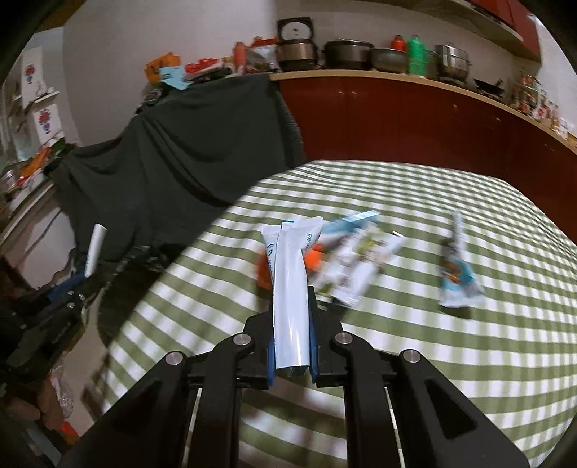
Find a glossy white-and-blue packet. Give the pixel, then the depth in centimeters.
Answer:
(290, 288), 10.3 centimeters

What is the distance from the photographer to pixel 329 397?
4.54 inches

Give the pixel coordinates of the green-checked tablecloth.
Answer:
[468, 360]

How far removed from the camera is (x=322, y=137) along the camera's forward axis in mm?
1125

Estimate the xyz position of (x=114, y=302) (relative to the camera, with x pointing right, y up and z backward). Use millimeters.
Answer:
(-316, -107, -290)

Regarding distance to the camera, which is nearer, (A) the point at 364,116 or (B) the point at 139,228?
(A) the point at 364,116

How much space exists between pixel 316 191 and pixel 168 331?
0.248 meters

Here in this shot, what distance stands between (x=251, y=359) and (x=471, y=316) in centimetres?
18.5

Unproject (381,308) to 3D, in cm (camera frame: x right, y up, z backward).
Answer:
(7.2, -5.3, -16.2)

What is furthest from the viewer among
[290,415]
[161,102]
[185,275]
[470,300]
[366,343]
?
[161,102]

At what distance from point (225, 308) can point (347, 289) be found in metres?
0.099

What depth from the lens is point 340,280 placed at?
0.557 ft

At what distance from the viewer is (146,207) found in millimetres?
1187

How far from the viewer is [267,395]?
0.400 feet

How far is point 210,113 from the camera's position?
1.035 metres

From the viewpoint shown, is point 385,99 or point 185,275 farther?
point 385,99

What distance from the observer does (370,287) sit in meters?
0.178

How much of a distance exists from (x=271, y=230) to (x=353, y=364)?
12.4 cm

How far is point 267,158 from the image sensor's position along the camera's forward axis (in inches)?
47.11
